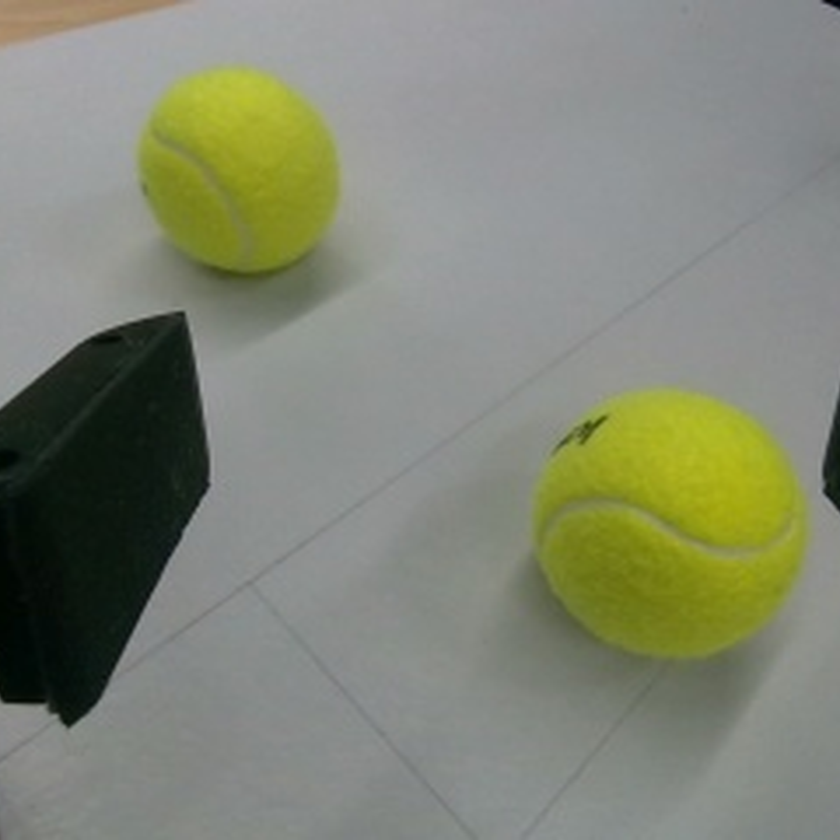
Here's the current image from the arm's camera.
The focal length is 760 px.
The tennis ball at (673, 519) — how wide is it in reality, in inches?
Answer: The tennis ball at (673, 519): about 2.4 in.
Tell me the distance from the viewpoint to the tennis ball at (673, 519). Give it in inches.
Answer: It's roughly 6.4 in from the lens.
